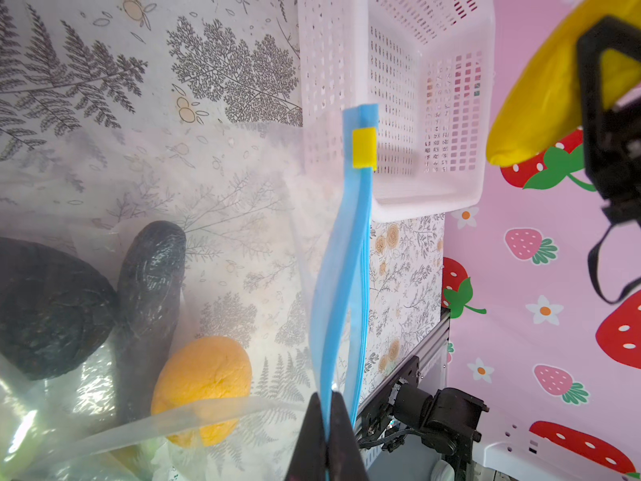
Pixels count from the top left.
**Which object has the greater depth, the spot at (403, 135) or the spot at (89, 373)?
(a) the spot at (89, 373) (b) the spot at (403, 135)**
b

**What's the camera's distance to the spot at (473, 83)?
(a) 24.6 cm (b) 42.2 cm**
b

**Distance of the spot at (614, 147) from camera < 8 cm?
(a) No (b) Yes**
a

**Checking: how far is the spot at (504, 318) from my camera right now?
(a) 34.8 cm (b) 62.1 cm**
b

**Of the two, the spot at (558, 272) and the spot at (202, 102), which is closest to the camera?
(a) the spot at (558, 272) (b) the spot at (202, 102)**
b

**What is the distance between the spot at (89, 373) and the spot at (504, 318), measured point to point?
(a) 41.0 cm (b) 74.6 cm**
b

